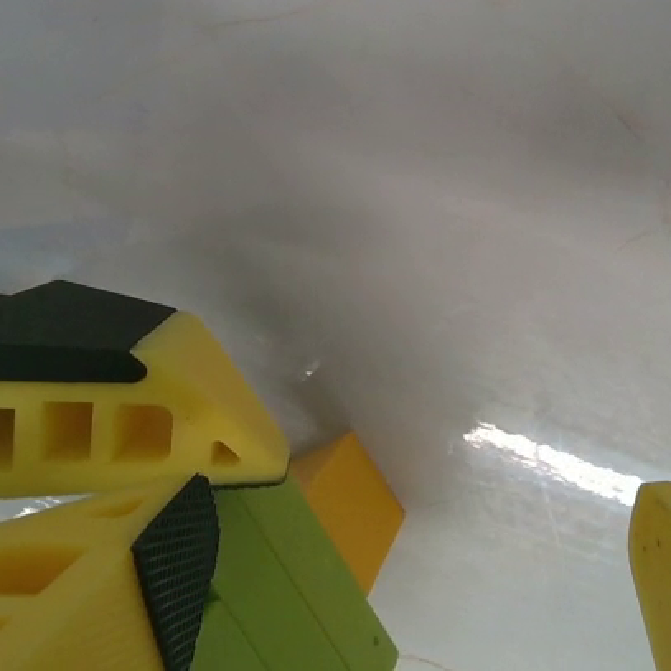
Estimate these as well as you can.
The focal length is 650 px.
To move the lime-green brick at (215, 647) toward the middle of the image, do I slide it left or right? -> right
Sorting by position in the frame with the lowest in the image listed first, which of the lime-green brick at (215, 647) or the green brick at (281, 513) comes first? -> the lime-green brick
